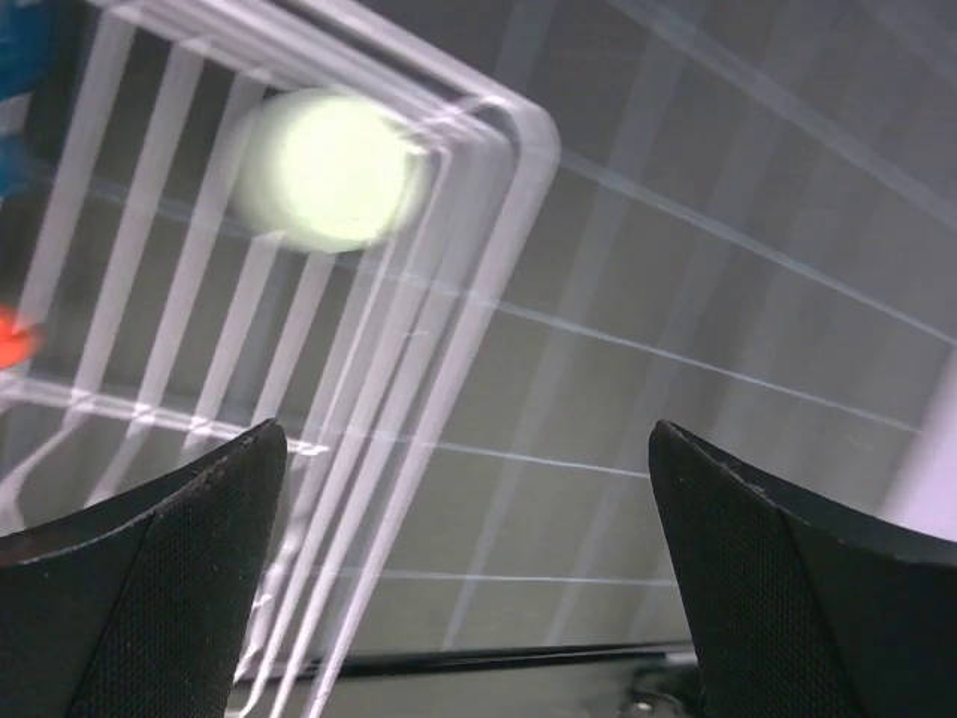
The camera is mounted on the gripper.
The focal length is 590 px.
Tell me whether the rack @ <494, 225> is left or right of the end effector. right
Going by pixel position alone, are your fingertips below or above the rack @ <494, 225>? below
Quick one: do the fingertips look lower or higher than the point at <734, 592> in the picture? higher
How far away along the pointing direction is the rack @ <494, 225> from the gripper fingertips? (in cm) about 24.0cm
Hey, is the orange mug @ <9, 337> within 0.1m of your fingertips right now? no
